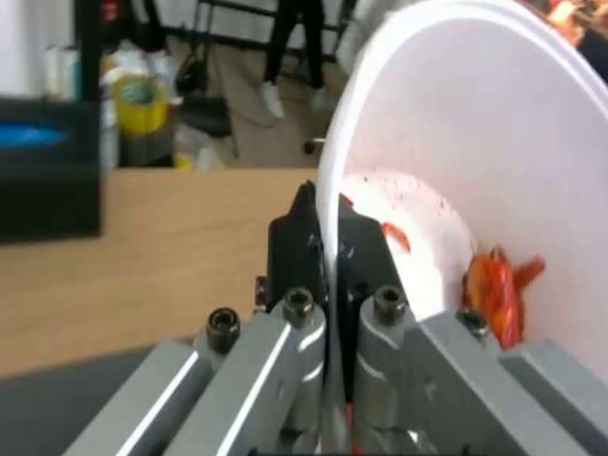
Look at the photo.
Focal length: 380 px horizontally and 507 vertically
[request] Distance from camera to the spot at x=143, y=110: does it exceed 100 centimeters? (Y/N)
[reply] N.
[request] Estimate how far from the lens the spot at x=38, y=331 is.
[reply] 42.2 centimeters.
[request] From this vantage point, how far off is the spot at x=58, y=246?
[reply] 49.4 centimeters.
